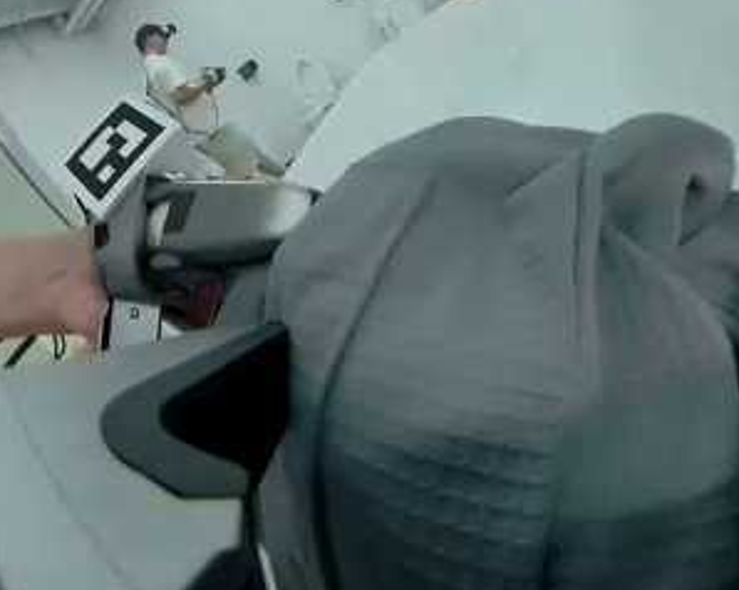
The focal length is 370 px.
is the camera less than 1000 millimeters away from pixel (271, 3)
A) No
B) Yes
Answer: A
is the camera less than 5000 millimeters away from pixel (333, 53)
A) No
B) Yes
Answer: B
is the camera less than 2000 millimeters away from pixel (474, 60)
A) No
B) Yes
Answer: B
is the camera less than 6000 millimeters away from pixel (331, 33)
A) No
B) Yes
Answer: B
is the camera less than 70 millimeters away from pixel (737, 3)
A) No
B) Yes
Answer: A
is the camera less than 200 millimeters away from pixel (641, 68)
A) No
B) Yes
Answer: A
